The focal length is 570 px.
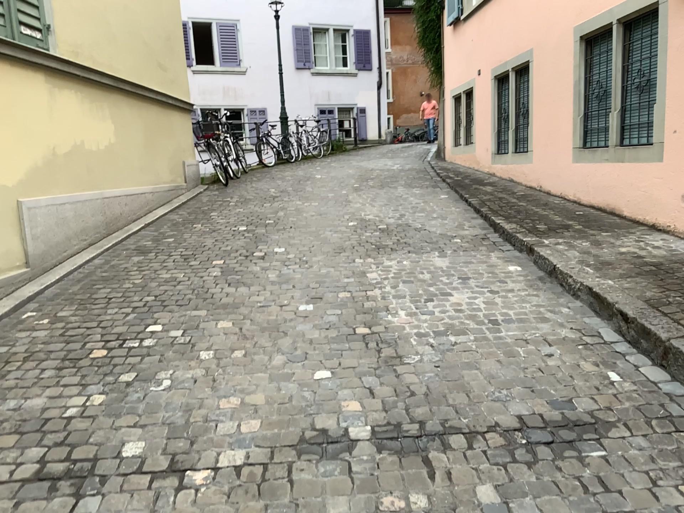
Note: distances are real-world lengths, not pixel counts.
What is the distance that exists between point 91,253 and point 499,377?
12.0 ft

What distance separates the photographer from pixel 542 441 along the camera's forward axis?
2240 millimetres

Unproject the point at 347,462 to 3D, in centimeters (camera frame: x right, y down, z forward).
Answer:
(4, 78, 216)

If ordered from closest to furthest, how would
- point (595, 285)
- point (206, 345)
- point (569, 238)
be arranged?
point (206, 345)
point (595, 285)
point (569, 238)

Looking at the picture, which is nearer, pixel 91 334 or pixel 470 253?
pixel 91 334

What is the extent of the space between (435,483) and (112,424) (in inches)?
54.6

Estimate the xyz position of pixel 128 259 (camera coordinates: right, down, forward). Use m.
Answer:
(-1.78, 0.02, 4.88)

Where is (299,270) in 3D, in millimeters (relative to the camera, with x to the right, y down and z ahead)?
(-292, 104, 4488)

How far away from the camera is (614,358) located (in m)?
2.86

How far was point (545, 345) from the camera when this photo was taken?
3.05m

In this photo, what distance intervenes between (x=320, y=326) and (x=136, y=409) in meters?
1.20

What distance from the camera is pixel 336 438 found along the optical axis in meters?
2.31

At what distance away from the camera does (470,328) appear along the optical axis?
10.8 feet

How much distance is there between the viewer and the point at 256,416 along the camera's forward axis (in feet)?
8.15

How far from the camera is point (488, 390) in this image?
2.62m

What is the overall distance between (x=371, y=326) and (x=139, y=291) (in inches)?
71.0

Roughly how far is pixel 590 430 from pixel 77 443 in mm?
2089

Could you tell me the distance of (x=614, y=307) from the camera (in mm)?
3248

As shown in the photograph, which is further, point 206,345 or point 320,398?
point 206,345

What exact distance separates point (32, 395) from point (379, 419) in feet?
5.47

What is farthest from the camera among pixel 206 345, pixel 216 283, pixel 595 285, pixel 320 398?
pixel 216 283

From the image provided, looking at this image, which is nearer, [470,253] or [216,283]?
[216,283]

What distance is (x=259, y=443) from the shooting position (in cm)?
230
